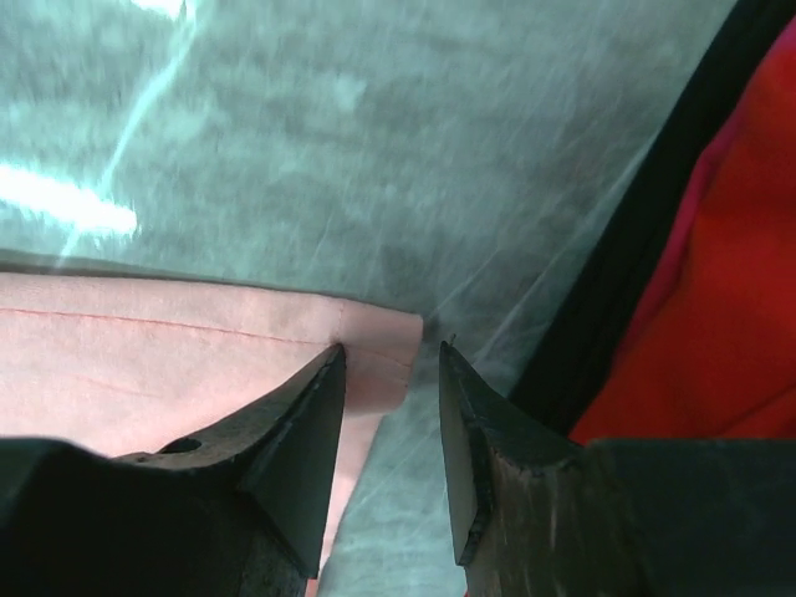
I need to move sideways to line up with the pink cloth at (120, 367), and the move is 7.8 cm to the left.
